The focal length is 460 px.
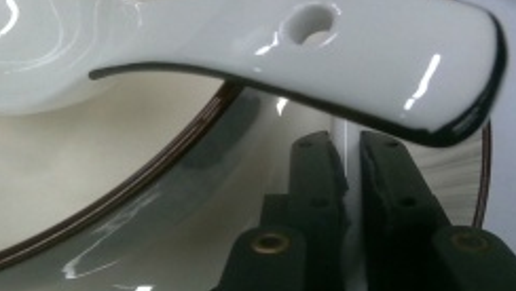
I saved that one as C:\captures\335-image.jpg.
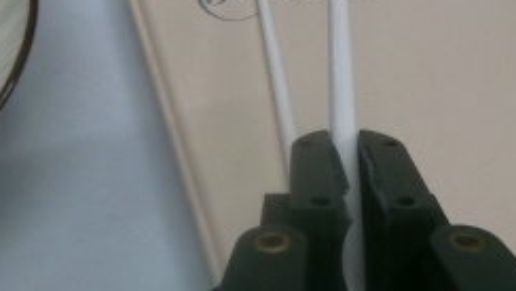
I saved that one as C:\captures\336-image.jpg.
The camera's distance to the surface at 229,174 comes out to 6.4 inches.
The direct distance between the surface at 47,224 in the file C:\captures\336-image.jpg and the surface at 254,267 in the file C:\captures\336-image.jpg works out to 3.9 inches.
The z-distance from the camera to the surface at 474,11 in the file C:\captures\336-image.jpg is 9.4 inches.
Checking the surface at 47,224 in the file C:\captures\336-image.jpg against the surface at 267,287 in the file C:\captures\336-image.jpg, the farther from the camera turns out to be the surface at 47,224 in the file C:\captures\336-image.jpg.
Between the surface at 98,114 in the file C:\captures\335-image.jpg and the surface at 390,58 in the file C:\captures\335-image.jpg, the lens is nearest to the surface at 390,58 in the file C:\captures\335-image.jpg.
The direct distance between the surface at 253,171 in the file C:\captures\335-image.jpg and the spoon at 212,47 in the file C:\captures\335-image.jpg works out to 2.3 inches.
